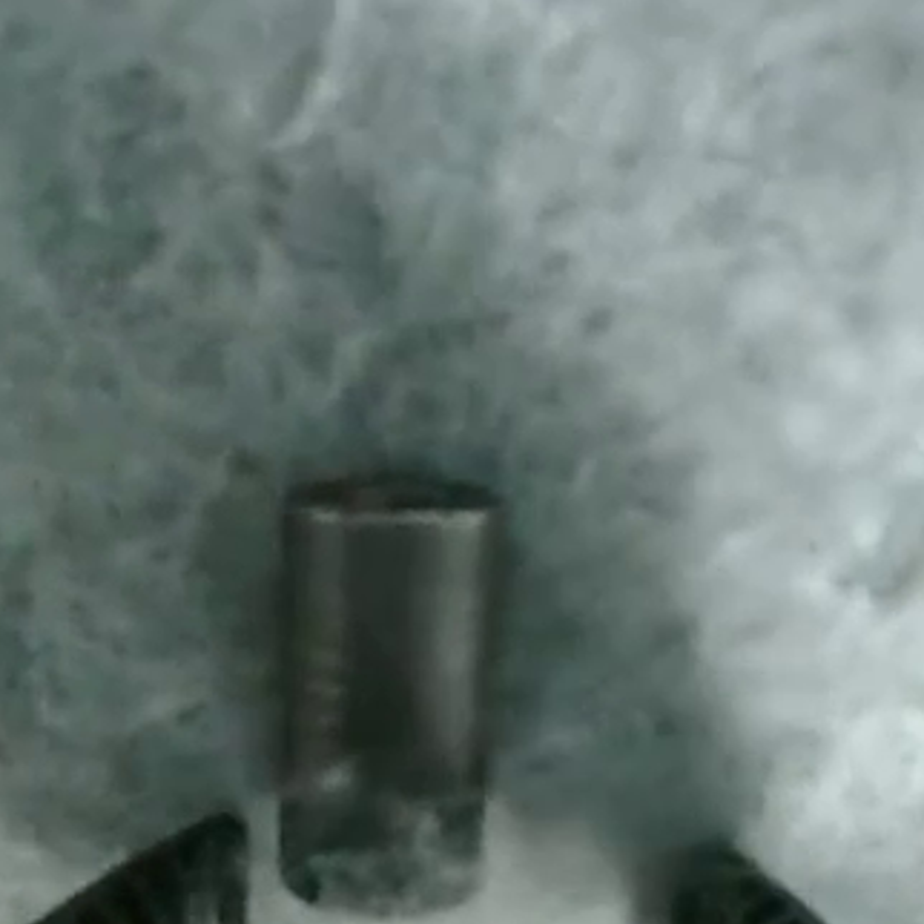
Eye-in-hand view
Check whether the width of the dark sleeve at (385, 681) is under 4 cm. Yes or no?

yes

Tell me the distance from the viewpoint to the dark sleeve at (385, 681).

0.10 m

